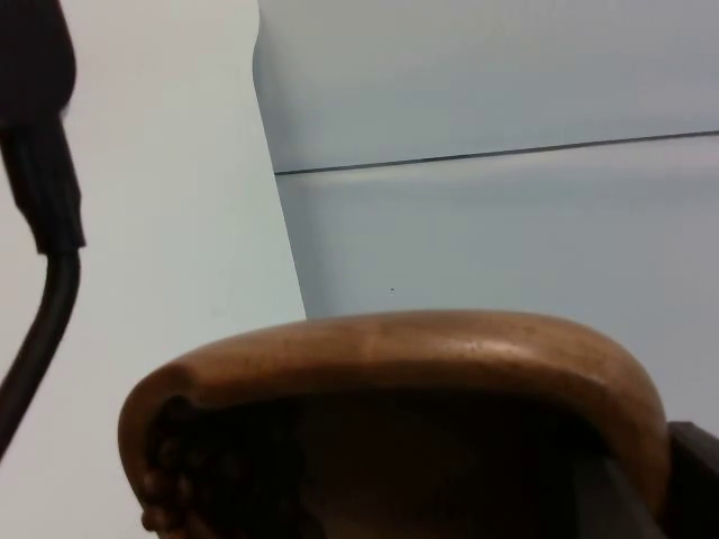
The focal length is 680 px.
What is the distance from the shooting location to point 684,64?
1.414 ft

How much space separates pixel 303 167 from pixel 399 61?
0.131 meters

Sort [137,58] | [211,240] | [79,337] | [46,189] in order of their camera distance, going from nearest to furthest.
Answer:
[46,189] → [79,337] → [137,58] → [211,240]

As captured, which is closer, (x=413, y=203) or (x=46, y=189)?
(x=46, y=189)

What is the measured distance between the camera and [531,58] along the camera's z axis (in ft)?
1.539

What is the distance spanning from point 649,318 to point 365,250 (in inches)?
9.24

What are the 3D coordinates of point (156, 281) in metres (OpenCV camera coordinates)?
(-0.138, -0.005, 0.472)

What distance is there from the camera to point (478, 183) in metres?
0.523

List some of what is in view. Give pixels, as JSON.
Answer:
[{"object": "cup", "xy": [181, 473]}]

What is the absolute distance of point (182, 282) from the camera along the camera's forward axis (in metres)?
0.493

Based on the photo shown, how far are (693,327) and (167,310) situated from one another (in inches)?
14.61

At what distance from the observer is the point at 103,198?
43.3 cm

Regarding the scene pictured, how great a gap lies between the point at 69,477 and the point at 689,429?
1.266 ft

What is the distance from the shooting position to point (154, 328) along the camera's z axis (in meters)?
0.470

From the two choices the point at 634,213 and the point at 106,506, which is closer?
the point at 106,506

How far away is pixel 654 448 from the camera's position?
0.385ft

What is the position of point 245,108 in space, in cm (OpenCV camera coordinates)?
(-9.1, -14.5, 55.2)

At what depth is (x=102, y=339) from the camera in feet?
1.420
